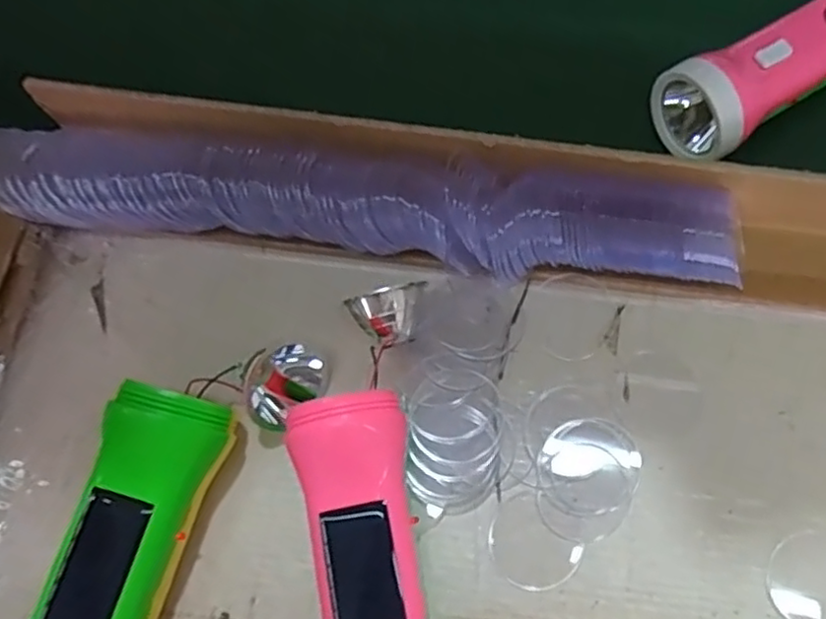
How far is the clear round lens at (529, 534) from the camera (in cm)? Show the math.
Endpoints: (498, 504), (566, 581)
Actual size ≈ 4.7 cm
Apparent size = sqrt((566 - 498)^2 + (581 - 504)^2) = 103 px
Focal length ≈ 670 px
Distance = focal length * actual size / apparent size = 670 * 4.7 / 103 = 30.6 cm
